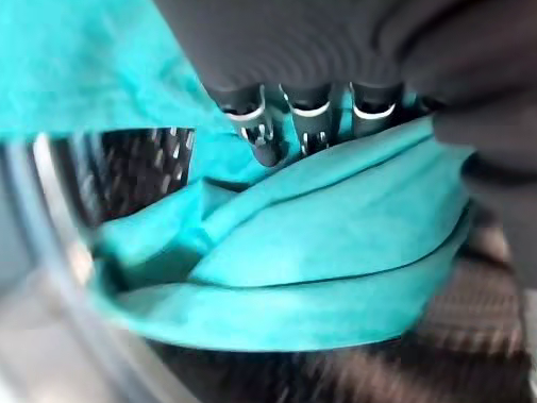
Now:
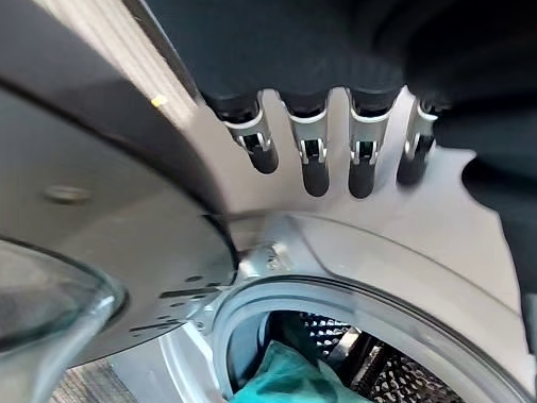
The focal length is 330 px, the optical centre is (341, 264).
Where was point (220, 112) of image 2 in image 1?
on the gripper
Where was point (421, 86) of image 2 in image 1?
on the gripper
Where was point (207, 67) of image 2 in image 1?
on the gripper
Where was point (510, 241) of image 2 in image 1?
on the gripper
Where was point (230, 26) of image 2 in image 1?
on the gripper
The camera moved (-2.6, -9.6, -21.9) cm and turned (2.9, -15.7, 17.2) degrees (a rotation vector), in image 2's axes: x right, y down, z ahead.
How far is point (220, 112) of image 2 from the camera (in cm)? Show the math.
Same point in image 1: it moves with the camera, so can't triangulate
Depth by eye ≈ 10.3 cm
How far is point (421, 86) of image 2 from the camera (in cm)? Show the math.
Same point in image 1: it moves with the camera, so can't triangulate
Depth by eye ≈ 6.1 cm
